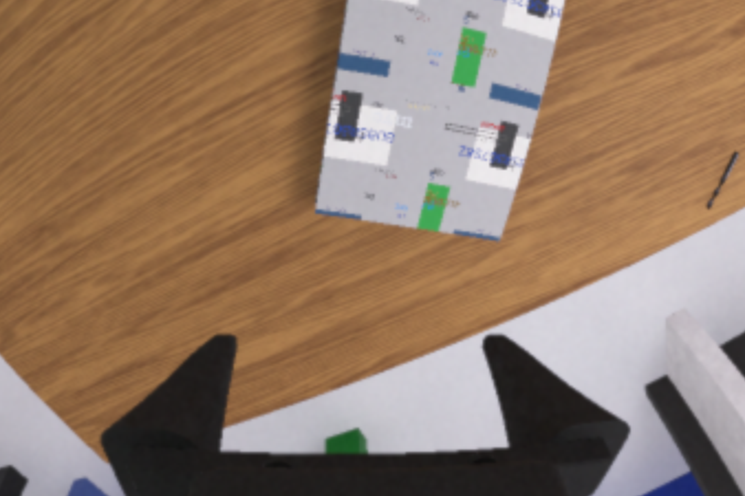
Q1. Should the end effector go left or right so it's aligned with the drill bit at pixel (724, 177)?
A1. Right

Q2. What planar nudge makes the fingers point straight at the spot at pixel (217, 54)? Round it.
A2. Left 0.08 metres, then up 0.04 metres

Q3. left or right for the book at pixel (437, 78)
A3. Right

Q4. What left-right shift would put the TCP in line with the spot at pixel (682, 40)? Round it.
A4. Right 0.27 metres

Q5. How far is the book at pixel (437, 78) displaced vertically from the end effector's aim, in the end effector frame? Round it.
A5. Up 0.03 metres

Q6. Distance the end effector must still advance to come level with the book at pixel (437, 78)? Round it.
A6. About 0.23 metres

Q7. Question for the scene: gripper goes 0.2 metres ahead in its facing direction — is the drill bit at pixel (724, 177) still beyond it?
A7. Yes

